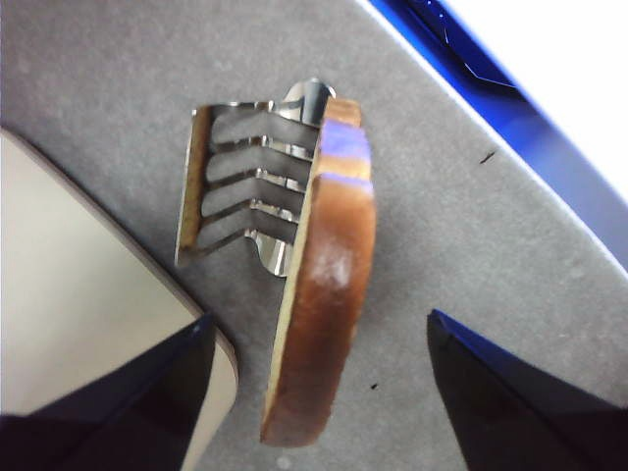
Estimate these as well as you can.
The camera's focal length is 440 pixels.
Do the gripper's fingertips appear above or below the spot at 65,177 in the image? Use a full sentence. The gripper's fingertips appear below the spot at 65,177 in the image.
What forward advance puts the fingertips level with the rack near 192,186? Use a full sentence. Only counting the approach direction, the rack near 192,186 is forward of the fingertip plane by 95 millimetres.
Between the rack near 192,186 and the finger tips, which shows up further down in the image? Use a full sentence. The finger tips are further down in the image.
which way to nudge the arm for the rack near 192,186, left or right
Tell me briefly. The rack near 192,186 is positioned to the gripper's left.
